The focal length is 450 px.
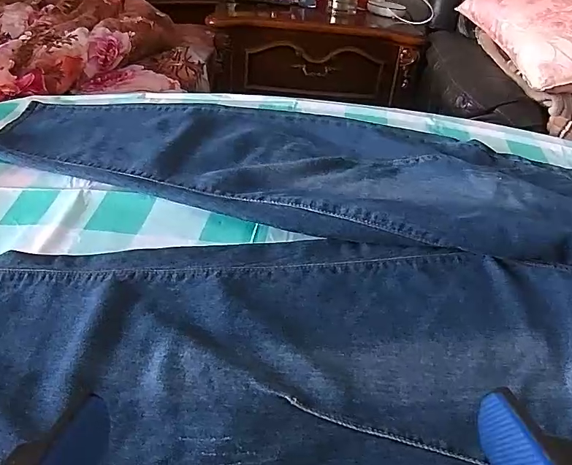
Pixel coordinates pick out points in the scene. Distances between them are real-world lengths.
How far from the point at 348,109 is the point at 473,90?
315 mm

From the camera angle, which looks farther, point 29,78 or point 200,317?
point 29,78

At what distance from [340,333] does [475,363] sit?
0.298 feet

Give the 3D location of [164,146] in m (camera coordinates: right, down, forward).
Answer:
(-0.127, -0.091, 0.455)

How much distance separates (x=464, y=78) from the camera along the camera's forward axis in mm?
771

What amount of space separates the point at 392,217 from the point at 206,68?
932mm

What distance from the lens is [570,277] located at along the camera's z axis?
12.32 inches

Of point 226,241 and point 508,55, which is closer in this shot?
point 226,241

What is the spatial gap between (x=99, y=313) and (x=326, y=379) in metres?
0.158

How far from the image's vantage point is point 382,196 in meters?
0.398

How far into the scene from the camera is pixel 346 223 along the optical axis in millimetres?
341

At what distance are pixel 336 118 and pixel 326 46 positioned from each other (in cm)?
62.4

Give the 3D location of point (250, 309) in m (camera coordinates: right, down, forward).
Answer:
(-0.024, 0.051, 0.292)

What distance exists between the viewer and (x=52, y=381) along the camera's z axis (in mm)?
242

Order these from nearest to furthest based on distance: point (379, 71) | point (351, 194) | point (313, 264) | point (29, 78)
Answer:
point (313, 264) → point (351, 194) → point (29, 78) → point (379, 71)

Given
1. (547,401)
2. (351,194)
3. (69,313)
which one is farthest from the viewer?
(351,194)

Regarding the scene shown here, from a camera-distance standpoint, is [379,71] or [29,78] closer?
[29,78]

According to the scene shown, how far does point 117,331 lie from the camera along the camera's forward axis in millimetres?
275

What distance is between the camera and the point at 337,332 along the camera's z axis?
28.2 cm

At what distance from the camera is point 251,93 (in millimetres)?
1120

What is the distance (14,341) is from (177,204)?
0.184 metres

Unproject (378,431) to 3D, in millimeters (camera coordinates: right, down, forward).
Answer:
(51, 109, 228)

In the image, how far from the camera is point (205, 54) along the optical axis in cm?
113.8
